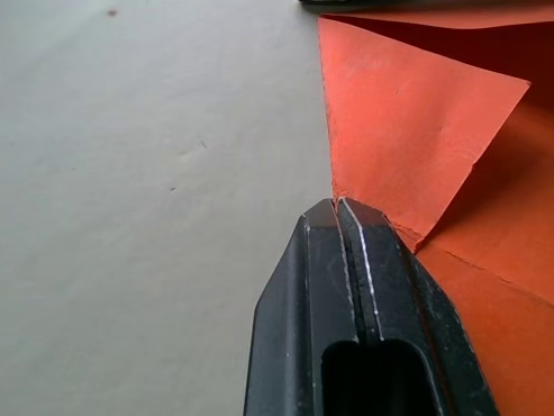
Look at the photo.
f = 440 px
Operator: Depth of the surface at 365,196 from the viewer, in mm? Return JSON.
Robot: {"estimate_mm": 102}
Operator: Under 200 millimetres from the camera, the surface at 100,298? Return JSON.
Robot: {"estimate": true}
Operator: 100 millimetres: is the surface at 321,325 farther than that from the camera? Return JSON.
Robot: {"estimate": false}
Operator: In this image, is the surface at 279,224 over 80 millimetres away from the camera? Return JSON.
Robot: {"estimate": true}
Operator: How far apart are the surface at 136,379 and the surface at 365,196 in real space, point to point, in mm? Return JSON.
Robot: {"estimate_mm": 61}
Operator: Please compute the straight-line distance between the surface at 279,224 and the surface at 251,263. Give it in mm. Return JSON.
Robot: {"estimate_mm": 12}
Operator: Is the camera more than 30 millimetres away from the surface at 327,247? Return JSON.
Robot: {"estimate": true}
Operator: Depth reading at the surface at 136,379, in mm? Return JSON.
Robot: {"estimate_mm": 89}
